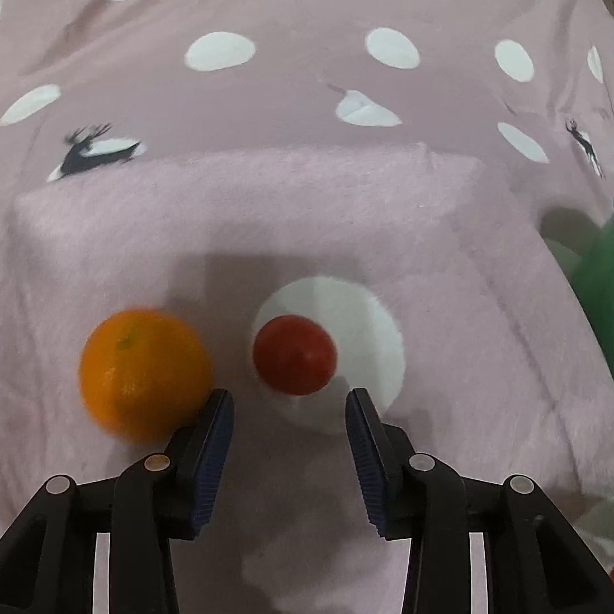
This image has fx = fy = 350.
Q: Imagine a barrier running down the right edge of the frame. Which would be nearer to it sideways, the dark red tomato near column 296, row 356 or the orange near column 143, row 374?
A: the dark red tomato
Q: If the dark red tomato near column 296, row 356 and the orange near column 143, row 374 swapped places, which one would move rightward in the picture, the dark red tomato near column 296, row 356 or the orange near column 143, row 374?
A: the orange
